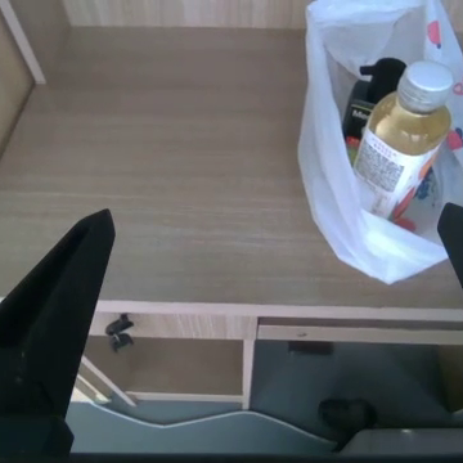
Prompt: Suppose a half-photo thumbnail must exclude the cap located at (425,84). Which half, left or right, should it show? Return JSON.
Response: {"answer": "left"}

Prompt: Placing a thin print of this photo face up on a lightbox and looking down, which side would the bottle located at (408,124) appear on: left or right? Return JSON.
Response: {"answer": "right"}

